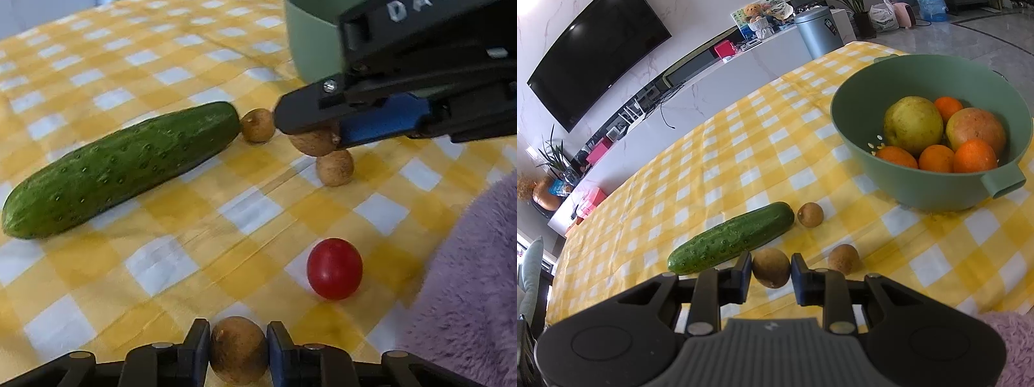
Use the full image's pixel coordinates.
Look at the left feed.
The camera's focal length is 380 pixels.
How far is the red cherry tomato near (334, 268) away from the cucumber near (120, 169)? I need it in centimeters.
Taking depth into account, the red cherry tomato near (334, 268) and the cucumber near (120, 169) are 12.0 centimeters apart.
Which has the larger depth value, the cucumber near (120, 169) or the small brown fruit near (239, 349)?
Comparing the cucumber near (120, 169) with the small brown fruit near (239, 349), the object at greater depth is the cucumber.
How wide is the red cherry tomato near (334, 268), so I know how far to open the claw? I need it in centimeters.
A grasp on the red cherry tomato near (334, 268) requires a jaw opening of about 2.8 centimeters.
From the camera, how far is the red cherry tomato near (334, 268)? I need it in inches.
The distance between the lens and the red cherry tomato near (334, 268) is 6.8 inches.
